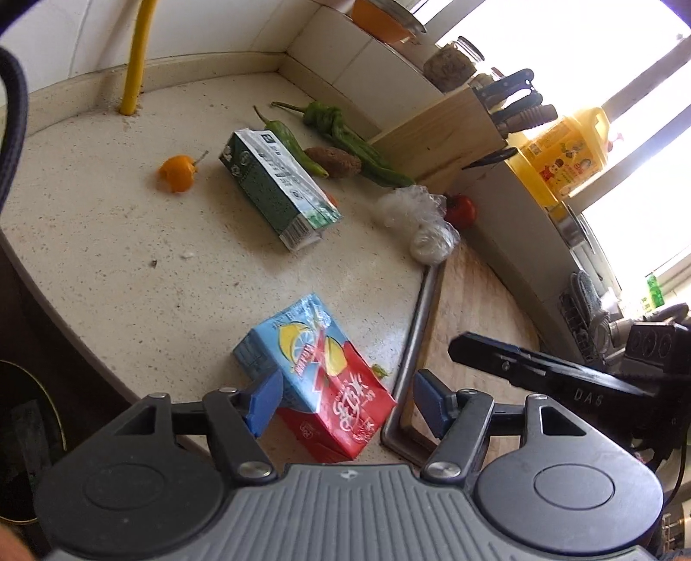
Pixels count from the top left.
Compared to the green-and-white milk carton located at (277, 186), how much farther from the lens is the green peppers located at (341, 138)?
By about 15.3 cm.
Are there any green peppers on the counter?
Yes, there are green peppers near the wall at the back of the counter.
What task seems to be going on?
The gripper seems to be picking up or placing a blue-and-red box on a kitchen counter.
From the camera's viewpoint, is the counter located at (108, 242) closer in than the surface at (160, 419)?
No
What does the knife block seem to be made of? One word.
Wood
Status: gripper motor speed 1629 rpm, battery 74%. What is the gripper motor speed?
The gripper motor speed is 1629 rpm.
What's the distance from my viewpoint to the blue-and-red drink carton located at (318, 380)?
I'd say 20.5 cm.
Estimate how far from the lens the surface at (152, 143) is.
Roughly 25.5 cm.
